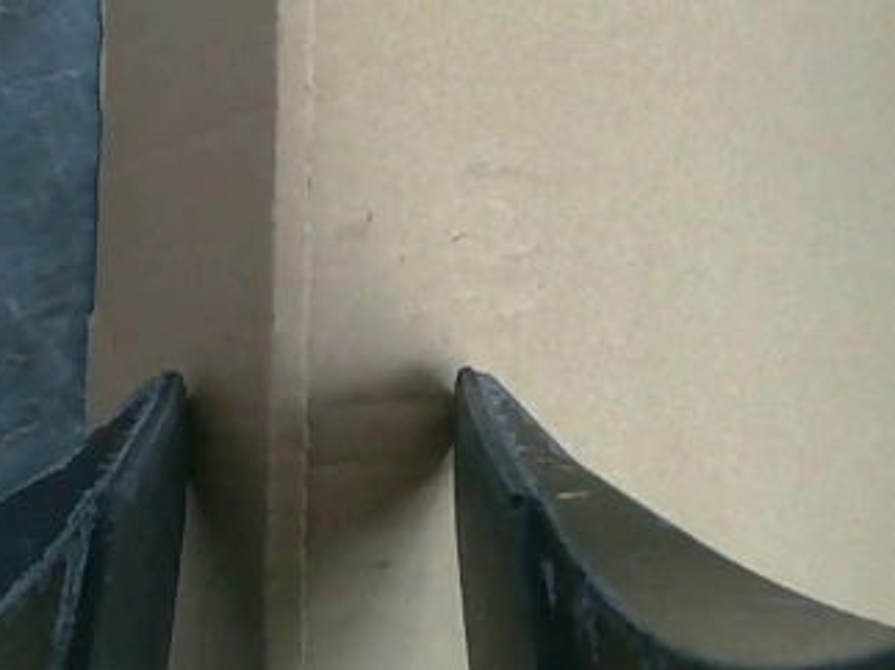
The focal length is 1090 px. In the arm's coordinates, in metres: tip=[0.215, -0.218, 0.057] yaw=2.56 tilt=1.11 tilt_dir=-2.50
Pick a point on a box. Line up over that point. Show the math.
Box: pixel (597, 37)
Where the gripper would land: (319, 404)
Offset right in the image ≈ 0.044 m
Offset up in the image ≈ 0.057 m
Image right, in the arm's axes = (cos(yaw), sin(yaw)) = (cos(2.56), sin(2.56)) = (-0.836, 0.549)
Image up, in the arm's axes = (-sin(yaw), cos(yaw)) = (-0.549, -0.836)
Move = offset right * image right + offset up * image up = 0.044 * (-0.836, 0.549) + 0.057 * (-0.549, -0.836) = (-0.068, -0.023) m
Goal = tip + move = (0.215, -0.218) + (-0.068, -0.023) = (0.147, -0.241) m
Length of the move = sqrt((-0.068)^2 + (-0.023)^2) = 0.072 m
Lined up already (within 0.02 m)? 0.072 >= 0.02, so no
